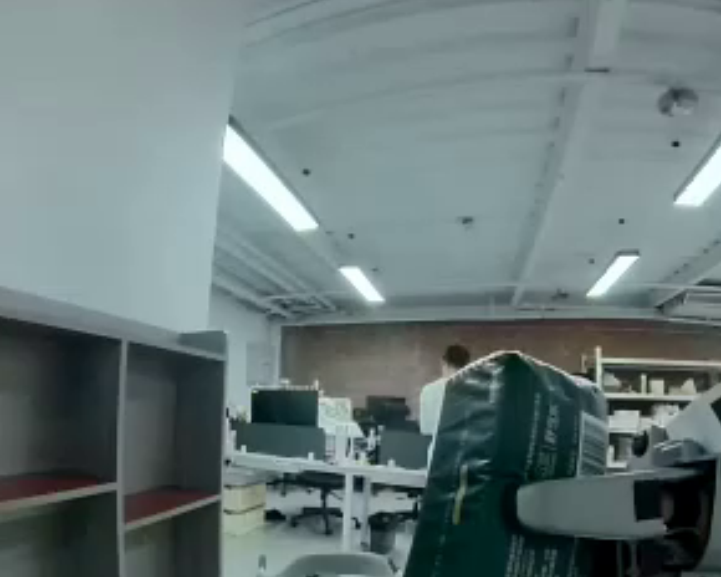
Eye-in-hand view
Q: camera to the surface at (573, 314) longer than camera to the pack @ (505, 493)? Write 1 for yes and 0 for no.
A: 1
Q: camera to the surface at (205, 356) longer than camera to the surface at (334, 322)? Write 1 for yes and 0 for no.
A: 0
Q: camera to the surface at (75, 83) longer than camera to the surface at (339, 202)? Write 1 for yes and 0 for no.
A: 0
